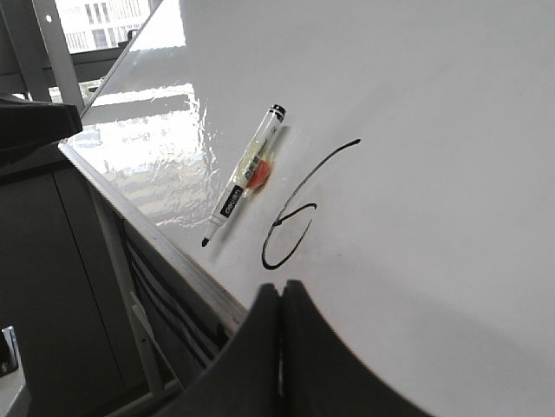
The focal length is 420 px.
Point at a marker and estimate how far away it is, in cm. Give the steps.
Pixel: (269, 128)
Opposite edges: (202, 246), (280, 107)
Size in the image = √((280 − 202)² + (246 − 107)²) = 159 px
True size ≈ 13.8 cm
Distance = focal length × true size / size in the image = 420 × 13.8 / 159 = 36.5 cm
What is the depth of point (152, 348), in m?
1.23
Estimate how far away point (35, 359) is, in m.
1.08
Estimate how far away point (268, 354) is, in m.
0.08
